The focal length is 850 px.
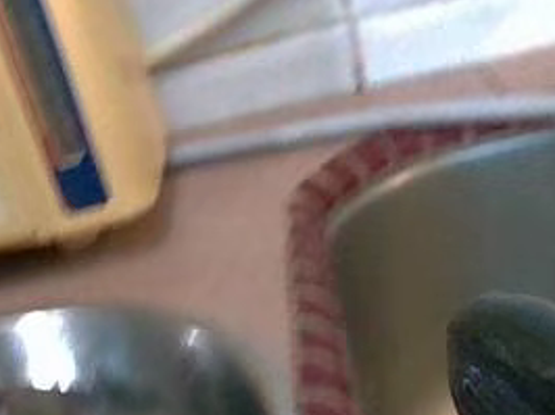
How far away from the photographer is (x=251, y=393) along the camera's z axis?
0.189m

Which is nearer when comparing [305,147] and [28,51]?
[28,51]

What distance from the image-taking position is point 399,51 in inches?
17.82

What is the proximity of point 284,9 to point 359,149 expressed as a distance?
100 mm

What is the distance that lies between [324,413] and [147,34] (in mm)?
274

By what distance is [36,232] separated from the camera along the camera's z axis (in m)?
0.305

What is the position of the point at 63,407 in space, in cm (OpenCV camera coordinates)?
(-5.8, 5.5, 21.9)

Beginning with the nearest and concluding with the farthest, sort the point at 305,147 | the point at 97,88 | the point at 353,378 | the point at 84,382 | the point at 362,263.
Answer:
the point at 84,382
the point at 353,378
the point at 97,88
the point at 362,263
the point at 305,147

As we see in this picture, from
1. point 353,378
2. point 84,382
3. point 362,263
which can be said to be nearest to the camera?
point 84,382

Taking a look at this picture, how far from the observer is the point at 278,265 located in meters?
0.303

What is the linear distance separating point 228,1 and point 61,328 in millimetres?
247

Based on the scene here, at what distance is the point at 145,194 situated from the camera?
1.029ft

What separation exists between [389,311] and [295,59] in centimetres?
15.2

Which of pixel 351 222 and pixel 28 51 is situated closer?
pixel 28 51

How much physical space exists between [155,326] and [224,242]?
0.105m

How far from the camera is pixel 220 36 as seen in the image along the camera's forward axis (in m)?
0.445

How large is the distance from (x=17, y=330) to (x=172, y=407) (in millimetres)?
54

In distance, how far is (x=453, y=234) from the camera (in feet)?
1.271

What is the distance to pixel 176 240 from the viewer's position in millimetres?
335

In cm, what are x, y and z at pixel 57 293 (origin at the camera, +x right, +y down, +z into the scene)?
(-8.5, 3.3, 31.4)

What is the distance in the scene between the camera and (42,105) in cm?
28.9

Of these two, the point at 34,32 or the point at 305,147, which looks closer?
the point at 34,32

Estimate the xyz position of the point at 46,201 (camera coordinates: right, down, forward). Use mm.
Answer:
(-85, -3, 301)
